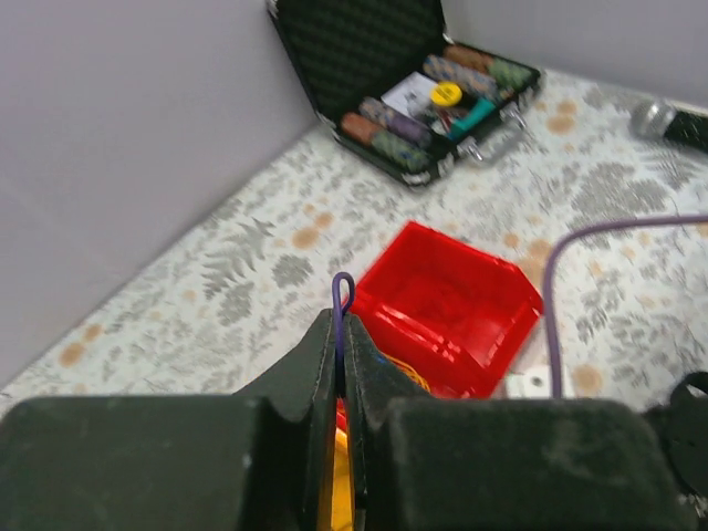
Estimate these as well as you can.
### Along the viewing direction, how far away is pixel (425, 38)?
Approx. 78.4 cm.

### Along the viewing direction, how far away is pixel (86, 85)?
Approx. 51.8 cm.

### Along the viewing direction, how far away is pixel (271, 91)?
Approx. 70.4 cm.

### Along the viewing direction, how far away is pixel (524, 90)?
Approx. 67.4 cm.

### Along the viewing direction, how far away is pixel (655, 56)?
Approx. 64.6 cm.

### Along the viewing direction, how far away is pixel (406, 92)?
Approx. 74.9 cm.

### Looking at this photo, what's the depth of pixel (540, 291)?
Approx. 52.1 cm.

